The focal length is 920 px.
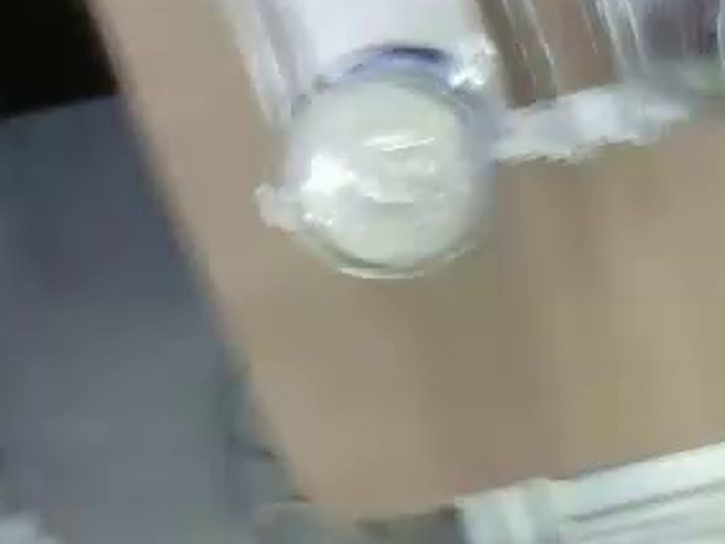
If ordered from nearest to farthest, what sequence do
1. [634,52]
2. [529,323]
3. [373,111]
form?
[373,111] < [634,52] < [529,323]

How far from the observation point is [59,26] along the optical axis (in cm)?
86.8

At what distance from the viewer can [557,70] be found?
344 mm

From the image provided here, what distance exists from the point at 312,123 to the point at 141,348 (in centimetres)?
122.8

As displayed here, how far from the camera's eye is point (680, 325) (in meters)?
0.37

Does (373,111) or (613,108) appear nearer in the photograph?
(373,111)

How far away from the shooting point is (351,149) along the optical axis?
0.22 meters

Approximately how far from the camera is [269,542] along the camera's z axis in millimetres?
1450

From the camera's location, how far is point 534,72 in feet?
1.14

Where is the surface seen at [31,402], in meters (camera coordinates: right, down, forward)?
(-0.549, 0.202, 1.452)

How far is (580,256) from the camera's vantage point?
14.36 inches

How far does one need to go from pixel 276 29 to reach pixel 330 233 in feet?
0.51

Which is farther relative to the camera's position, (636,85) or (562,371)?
(562,371)

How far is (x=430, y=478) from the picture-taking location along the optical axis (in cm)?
39.9

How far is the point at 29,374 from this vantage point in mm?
1438

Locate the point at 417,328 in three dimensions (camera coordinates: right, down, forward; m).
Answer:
(0.023, 0.023, 0.381)

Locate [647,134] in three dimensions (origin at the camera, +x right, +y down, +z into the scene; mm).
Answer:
(109, -56, 346)

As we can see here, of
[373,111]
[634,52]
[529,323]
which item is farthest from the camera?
[529,323]

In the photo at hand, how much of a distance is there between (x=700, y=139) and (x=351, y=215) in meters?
0.18

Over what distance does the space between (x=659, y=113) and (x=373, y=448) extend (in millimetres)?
186

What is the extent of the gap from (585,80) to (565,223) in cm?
5.8

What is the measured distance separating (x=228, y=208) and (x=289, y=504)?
112.0cm

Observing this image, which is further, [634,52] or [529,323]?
[529,323]
